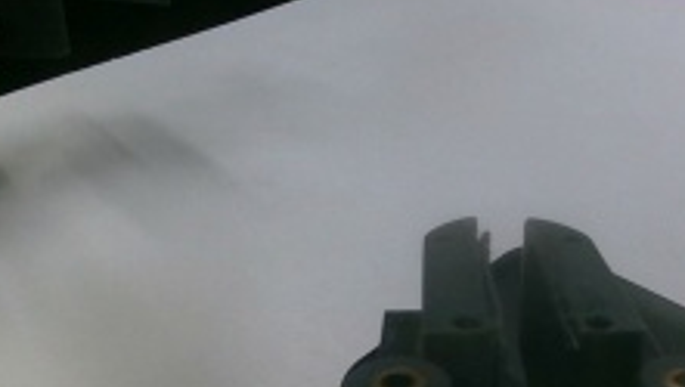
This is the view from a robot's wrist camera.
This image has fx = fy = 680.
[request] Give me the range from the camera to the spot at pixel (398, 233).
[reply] Approximately 25.5cm.
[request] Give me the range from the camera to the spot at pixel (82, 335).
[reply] Approximately 24.8cm.
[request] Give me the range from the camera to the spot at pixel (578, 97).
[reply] Approximately 31.3cm.
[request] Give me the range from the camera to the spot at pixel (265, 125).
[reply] Approximately 36.0cm.
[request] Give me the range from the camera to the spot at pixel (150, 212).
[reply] Approximately 31.0cm.
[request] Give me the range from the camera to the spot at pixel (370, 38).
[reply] Approximately 43.5cm.
